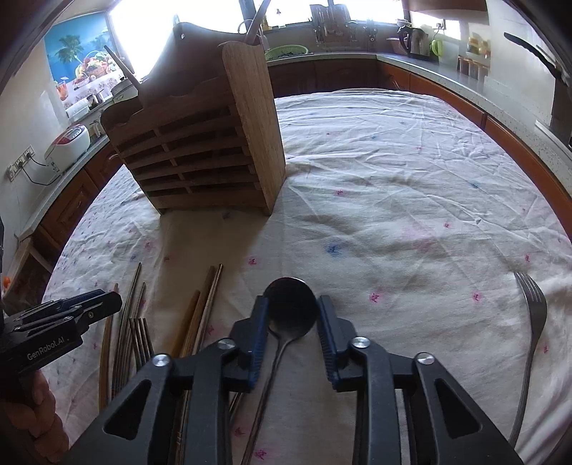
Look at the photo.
> Let me check the distance from point (x=364, y=348) to point (x=409, y=97). Report lengths in cm. Round it.
49 cm
> Quick one: depth of point (x=333, y=147) in cm? Round it.
24 cm
> So how far is point (x=462, y=268) from point (x=117, y=245) in cm? Round it.
34 cm
> Depth check: is point (x=462, y=268) in front of point (x=364, y=348) from the camera's point of view? Reply YES or NO.
NO
> How far off is point (x=117, y=245) from whoever took this picture in cm? Round it.
20 cm
> From this vantage point, how far off is point (x=441, y=273) in cm? Round it.
12 cm
> By how much does the camera's distance to point (x=409, y=97) exceed its distance to point (x=335, y=368) in cm? Round it.
27 cm
